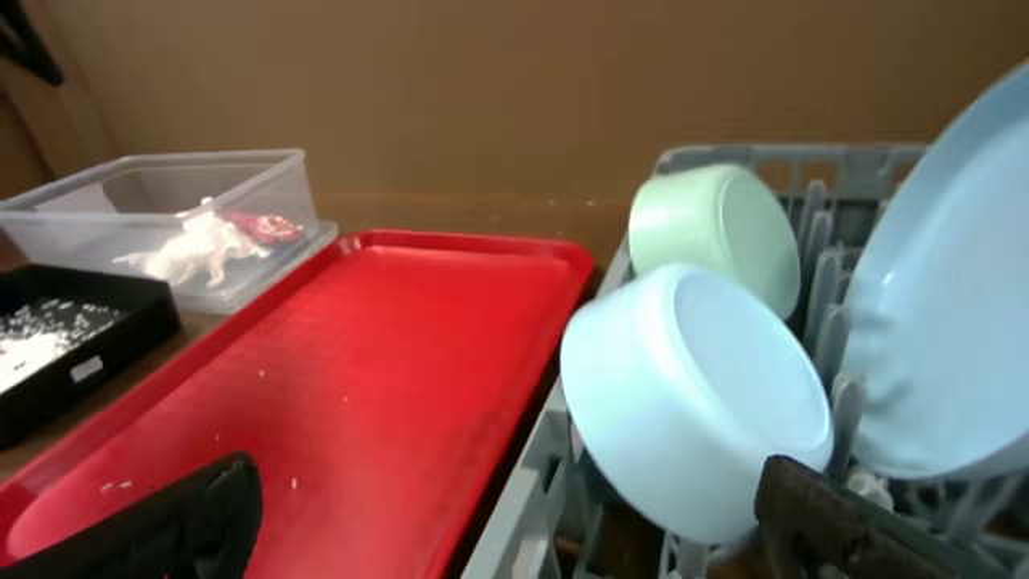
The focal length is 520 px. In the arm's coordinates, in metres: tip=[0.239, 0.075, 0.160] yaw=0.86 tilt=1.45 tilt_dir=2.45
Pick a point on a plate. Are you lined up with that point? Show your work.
Plate: pixel (951, 290)
Going straight down, the gripper lands: below the image
Offset right in the image ≈ 0.211 m
Offset up in the image ≈ 0.159 m
Image right, in the arm's axes = (cos(yaw), sin(yaw)) = (cos(0.86), sin(0.86)) = (0.652, 0.758)
Image up, in the arm's axes = (-sin(yaw), cos(yaw)) = (-0.758, 0.652)
Move = offset right * image right + offset up * image up = 0.211 * (0.652, 0.758) + 0.159 * (-0.758, 0.652) = (0.017, 0.264) m
Goal = tip + move = (0.239, 0.075) + (0.017, 0.264) = (0.256, 0.339) m
Distance to move = sqrt(0.017^2 + 0.264^2) = 0.265 m
Lined up (within 0.02 m)? 0.265 >= 0.02, so no
